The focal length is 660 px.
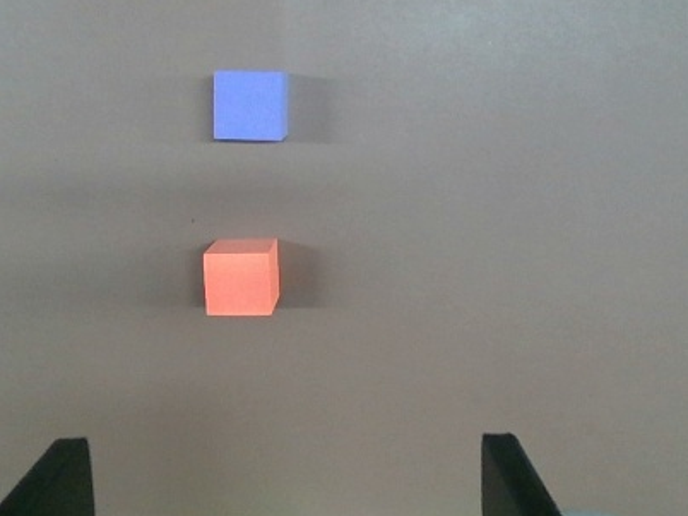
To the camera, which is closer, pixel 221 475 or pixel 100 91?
pixel 100 91

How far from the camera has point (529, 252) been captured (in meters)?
0.662

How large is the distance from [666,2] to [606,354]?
0.345 m

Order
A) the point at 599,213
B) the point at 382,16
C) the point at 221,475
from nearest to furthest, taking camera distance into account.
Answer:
the point at 382,16, the point at 599,213, the point at 221,475

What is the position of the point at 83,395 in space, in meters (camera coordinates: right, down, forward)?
(-0.283, 0.148, 0.724)

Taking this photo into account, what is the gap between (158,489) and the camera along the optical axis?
0.750m

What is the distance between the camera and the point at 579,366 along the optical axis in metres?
0.691

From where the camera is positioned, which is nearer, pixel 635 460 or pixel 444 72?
pixel 444 72

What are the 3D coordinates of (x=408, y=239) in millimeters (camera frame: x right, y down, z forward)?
(64, -20, 664)

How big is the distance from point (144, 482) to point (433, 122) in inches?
19.74

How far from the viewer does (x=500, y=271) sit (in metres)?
0.668

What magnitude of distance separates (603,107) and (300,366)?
15.59 inches

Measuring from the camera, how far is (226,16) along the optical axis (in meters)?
0.612

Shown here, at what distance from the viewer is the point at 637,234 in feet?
2.140

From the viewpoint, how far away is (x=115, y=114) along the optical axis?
25.26 inches

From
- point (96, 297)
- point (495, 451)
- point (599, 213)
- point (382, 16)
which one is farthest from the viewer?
point (96, 297)

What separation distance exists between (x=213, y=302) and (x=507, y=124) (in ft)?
1.073

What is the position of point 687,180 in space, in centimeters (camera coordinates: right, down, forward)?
(33.0, -7.5, 63.6)

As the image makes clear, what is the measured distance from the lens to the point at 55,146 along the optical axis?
653 millimetres

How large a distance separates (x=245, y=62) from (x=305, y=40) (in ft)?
0.202

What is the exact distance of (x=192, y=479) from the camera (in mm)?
745

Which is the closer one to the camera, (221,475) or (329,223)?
(329,223)

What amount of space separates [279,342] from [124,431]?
20.4 centimetres
